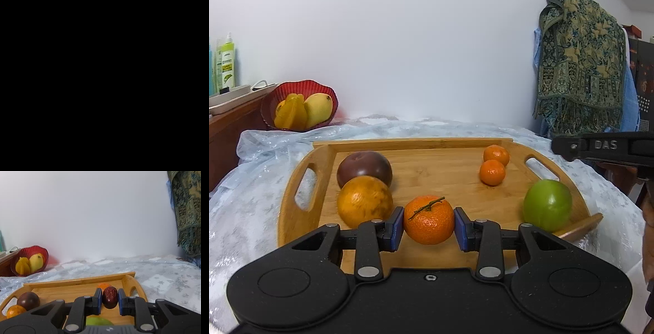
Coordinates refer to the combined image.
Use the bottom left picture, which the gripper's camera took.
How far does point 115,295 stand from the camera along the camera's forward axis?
0.12 metres

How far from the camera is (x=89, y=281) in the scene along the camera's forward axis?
373 millimetres

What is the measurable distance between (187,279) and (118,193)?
1.677 feet

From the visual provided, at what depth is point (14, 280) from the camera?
448mm

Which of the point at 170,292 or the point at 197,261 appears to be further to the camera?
the point at 197,261

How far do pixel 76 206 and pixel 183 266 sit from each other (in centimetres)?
58.3

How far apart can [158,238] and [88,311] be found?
65.9 cm

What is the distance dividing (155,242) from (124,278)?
0.40 metres

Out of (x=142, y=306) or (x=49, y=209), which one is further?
(x=49, y=209)

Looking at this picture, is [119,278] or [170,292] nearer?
[170,292]

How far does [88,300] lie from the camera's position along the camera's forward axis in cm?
9.6

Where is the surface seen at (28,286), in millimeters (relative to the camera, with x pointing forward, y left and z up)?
(380, 251, -114)

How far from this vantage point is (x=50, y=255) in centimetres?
73.7

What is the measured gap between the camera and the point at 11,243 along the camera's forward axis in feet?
2.44

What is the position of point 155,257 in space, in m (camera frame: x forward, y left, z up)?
(0.574, -0.264, -0.021)

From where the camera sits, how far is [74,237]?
69.4 centimetres

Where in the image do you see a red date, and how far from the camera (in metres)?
[110,299], 0.119 metres

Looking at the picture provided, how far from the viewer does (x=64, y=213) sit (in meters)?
0.66
